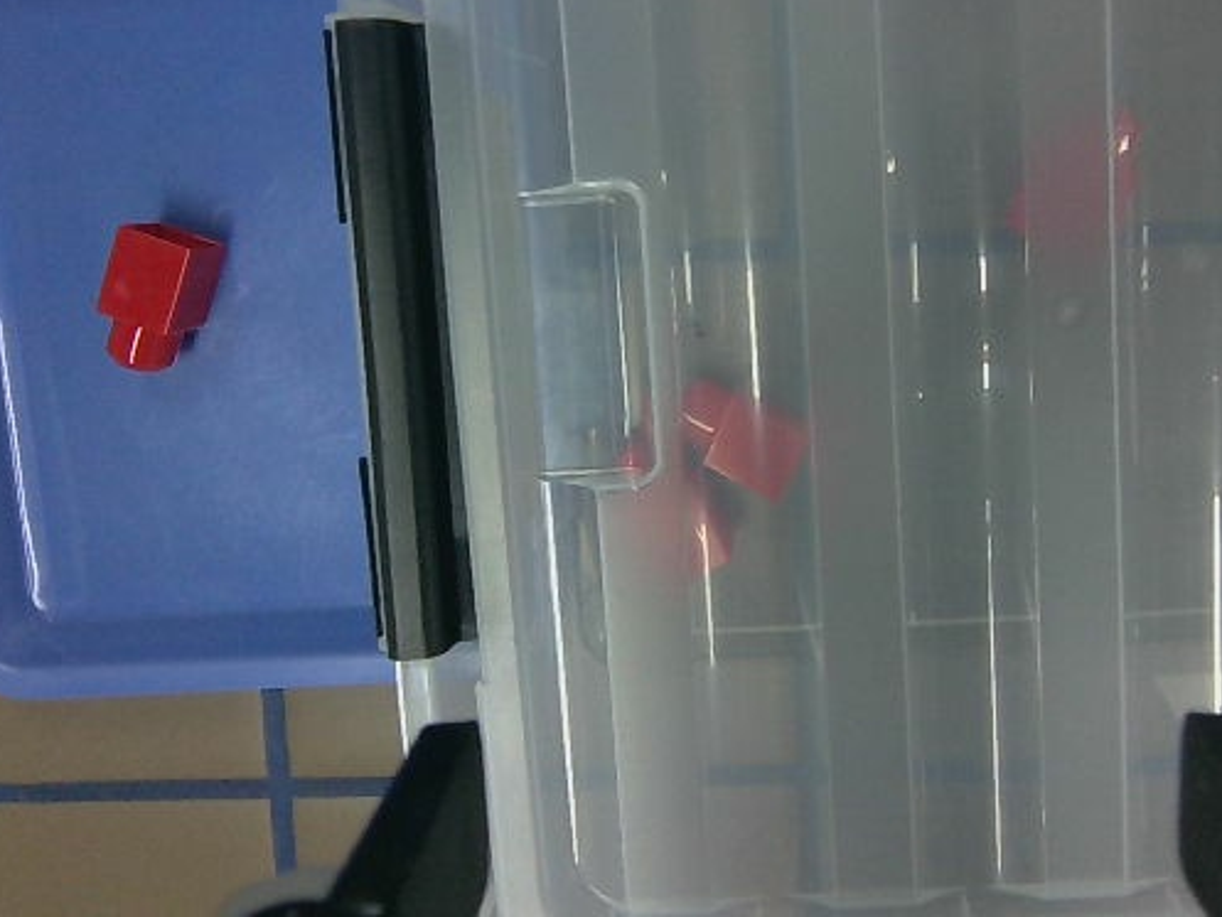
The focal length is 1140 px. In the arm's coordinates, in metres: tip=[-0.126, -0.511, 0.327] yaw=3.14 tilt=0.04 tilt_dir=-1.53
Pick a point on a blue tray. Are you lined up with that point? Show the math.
Blue tray: at (153, 534)
Going straight down, the gripper lands at: (774, 413)
Gap right in the picture: about -0.266 m
Gap up in the picture: about -0.047 m
Picture right, in the arm's axes = (cos(yaw), sin(yaw)) = (cos(3.14), sin(3.14)) = (-1.000, 0.002)
Picture up, in the arm's axes = (-sin(yaw), cos(yaw)) = (-0.002, -1.000)
Move = gap right * picture right + gap up * picture up = -0.266 * (-1.000, 0.002) + (-0.047) * (-0.002, -1.000) = (0.266, 0.046) m
Target = tip + move = (-0.126, -0.511) + (0.266, 0.046) = (0.140, -0.465) m
Length of the move = sqrt(0.266^2 + 0.046^2) = 0.270 m
Lined up (within 0.02 m)? 0.270 >= 0.02, so no
